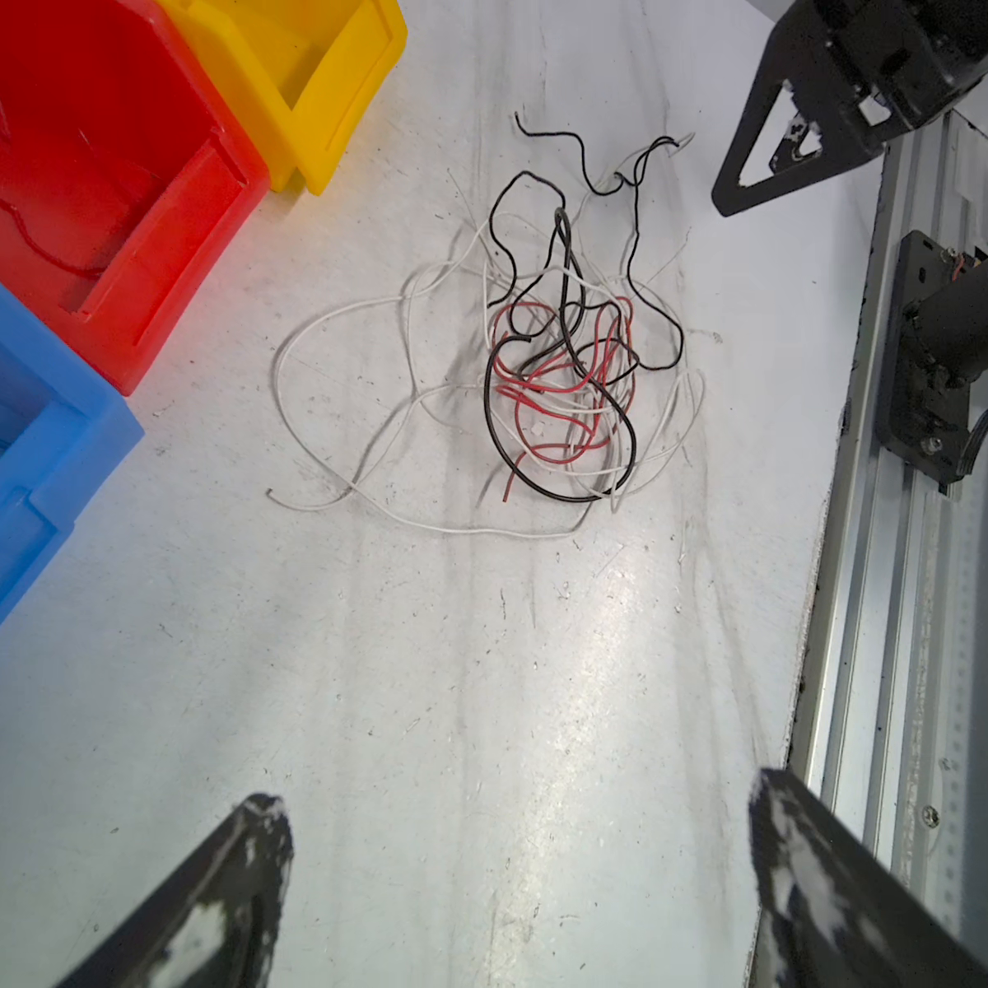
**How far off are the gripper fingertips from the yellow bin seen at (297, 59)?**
14.1 inches.

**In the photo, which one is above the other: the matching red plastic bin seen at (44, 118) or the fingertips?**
In the photo, the matching red plastic bin seen at (44, 118) is above the fingertips.

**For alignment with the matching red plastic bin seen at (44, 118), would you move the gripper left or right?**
For the matching red plastic bin seen at (44, 118), it's left.

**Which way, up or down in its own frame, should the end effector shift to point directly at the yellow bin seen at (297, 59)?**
In gripper coordinates, pointing straight at the yellow bin seen at (297, 59) requires the gripper to move up.

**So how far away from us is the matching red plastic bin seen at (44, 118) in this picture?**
9.9 inches.

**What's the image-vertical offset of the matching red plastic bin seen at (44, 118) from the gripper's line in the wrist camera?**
Moving 4.6 inches up aligns it.

